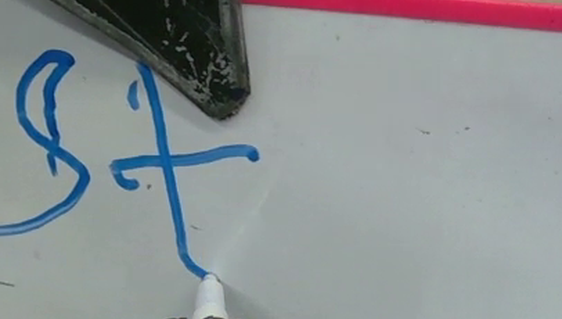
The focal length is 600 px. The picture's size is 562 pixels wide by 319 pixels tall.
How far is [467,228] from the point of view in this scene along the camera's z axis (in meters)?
0.164

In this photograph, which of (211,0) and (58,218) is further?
(58,218)

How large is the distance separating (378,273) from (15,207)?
10.6cm

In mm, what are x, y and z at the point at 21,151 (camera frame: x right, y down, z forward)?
(-73, -2, 163)

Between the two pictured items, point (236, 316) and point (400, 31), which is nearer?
point (400, 31)

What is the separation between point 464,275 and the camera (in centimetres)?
16.8

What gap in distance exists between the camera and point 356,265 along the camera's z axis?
16.9cm

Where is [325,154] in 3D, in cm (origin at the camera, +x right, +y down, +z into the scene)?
(1.1, -0.1, 16.0)

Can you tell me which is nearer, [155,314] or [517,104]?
[517,104]

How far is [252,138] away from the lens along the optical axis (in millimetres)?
160

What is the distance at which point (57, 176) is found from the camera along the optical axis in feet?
0.540

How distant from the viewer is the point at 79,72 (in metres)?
0.157

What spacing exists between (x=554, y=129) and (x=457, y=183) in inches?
1.00

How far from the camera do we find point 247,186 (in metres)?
0.164

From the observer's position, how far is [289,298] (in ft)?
0.569

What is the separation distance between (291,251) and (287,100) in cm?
4.3

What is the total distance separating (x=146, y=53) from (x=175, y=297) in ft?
0.237

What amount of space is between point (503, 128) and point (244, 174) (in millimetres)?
66

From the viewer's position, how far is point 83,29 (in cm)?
15.5

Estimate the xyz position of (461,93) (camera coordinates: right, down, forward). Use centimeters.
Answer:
(4.3, -1.5, 15.3)
